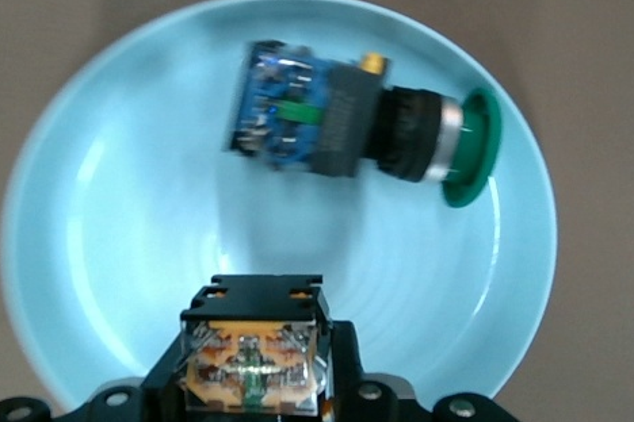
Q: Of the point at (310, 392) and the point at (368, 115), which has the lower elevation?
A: point at (368, 115)
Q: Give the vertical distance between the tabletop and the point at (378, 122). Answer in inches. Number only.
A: 1.0
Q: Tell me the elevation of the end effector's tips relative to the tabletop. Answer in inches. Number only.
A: 1.5
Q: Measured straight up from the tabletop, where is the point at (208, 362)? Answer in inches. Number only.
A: 2.9
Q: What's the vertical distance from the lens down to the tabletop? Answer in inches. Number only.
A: 7.1
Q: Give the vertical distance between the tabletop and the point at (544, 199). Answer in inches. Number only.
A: 0.8
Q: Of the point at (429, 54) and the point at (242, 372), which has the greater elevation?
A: point at (242, 372)
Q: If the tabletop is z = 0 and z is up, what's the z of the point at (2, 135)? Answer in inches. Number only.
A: 0.0
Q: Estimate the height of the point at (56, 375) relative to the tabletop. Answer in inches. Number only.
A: 0.8
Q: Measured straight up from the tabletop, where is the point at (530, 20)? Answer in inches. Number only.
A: 0.0
